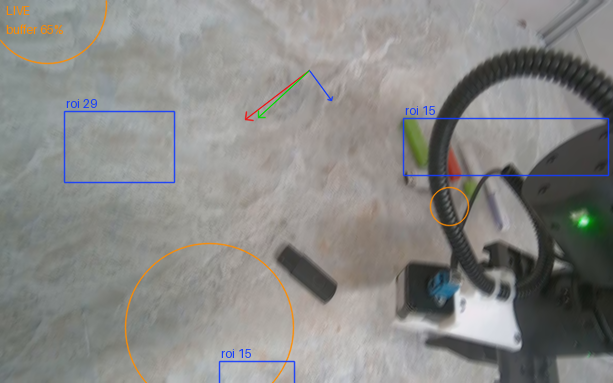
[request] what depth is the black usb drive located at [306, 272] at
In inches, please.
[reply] 10.7 inches
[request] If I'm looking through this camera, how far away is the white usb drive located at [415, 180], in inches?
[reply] 14.5 inches
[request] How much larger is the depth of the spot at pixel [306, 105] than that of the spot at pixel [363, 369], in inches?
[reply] 3.0 inches
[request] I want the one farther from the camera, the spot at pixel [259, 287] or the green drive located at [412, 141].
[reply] The green drive located at [412, 141]
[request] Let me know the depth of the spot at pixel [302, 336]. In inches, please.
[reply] 10.1 inches
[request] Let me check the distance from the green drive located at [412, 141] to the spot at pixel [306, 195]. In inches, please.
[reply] 6.1 inches
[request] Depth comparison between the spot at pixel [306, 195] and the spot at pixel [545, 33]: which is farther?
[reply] The spot at pixel [545, 33]
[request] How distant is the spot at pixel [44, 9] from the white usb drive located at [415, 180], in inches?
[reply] 12.6 inches
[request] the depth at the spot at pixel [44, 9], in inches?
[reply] 10.8 inches
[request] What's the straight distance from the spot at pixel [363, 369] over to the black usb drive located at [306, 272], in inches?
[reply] 3.5 inches
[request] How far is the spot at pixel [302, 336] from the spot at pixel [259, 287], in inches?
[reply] 1.9 inches
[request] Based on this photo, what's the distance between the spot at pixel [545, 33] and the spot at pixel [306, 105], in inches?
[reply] 27.1 inches
